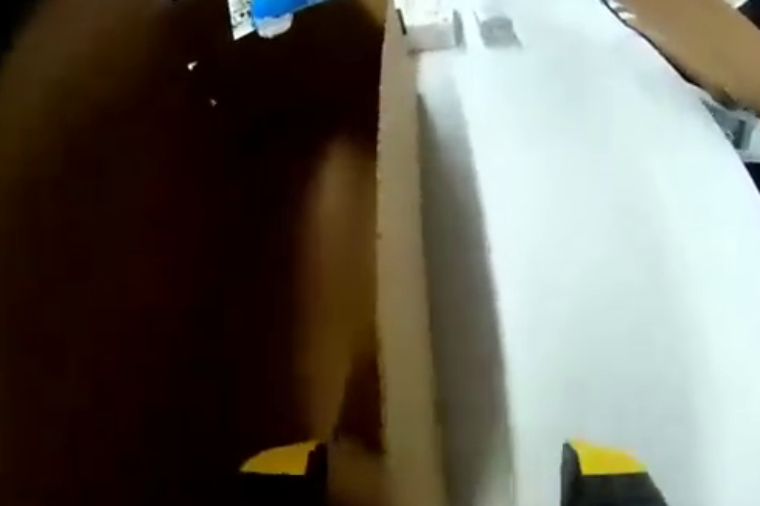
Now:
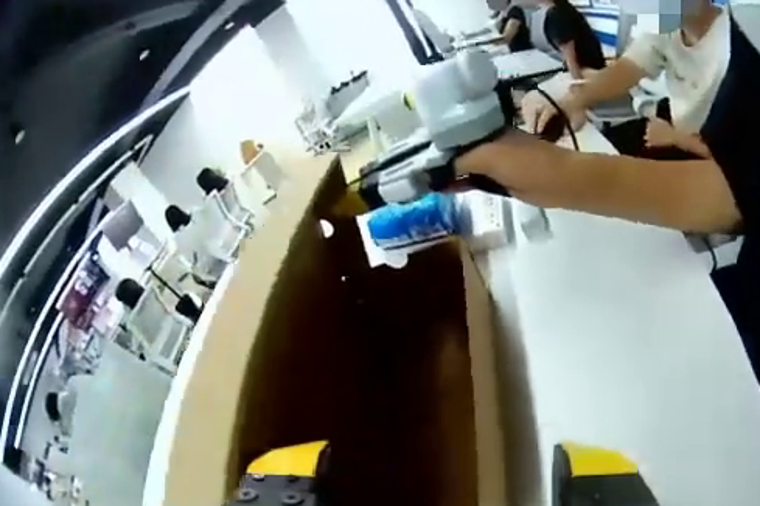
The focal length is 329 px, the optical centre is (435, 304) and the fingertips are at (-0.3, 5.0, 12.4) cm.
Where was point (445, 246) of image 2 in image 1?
[358, 2]
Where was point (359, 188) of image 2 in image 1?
out of view
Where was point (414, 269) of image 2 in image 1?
[299, 36]
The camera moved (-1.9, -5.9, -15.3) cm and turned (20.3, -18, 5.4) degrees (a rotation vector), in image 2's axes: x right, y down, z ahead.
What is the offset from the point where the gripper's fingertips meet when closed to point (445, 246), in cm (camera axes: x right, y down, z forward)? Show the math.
In image 1: (358, 2)
Lens distortion: too large to triangulate
Depth by eye: about 34.4 cm
Right of the camera = (x - centre x) * depth / focal length = (445 - 435) * 34.4 / 329 = 1.0 cm
Down from the camera = (y - centre y) * depth / focal length = (246 - 304) * 34.4 / 329 = -6.1 cm
From the fingertips = (right, down, depth) - fingertips = (1.0, -6.1, 34.4) - (-0.3, 5.0, 12.4) = (1.3, -11.1, 22.0) cm
If I closed now, would that point be between the fingertips? no
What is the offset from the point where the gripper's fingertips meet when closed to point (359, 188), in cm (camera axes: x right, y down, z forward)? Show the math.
In image 1: out of view, so can't triangulate
Depth by eye: about 27.3 cm
Right of the camera: about -6.7 cm
Down from the camera: about -10.3 cm
From the fingertips = (right, down, depth) - fingertips = (-6.7, -10.3, 27.3) - (-0.3, 5.0, 12.4) = (-6.4, -15.3, 14.9) cm
If I closed now, would that point be between the fingertips? no
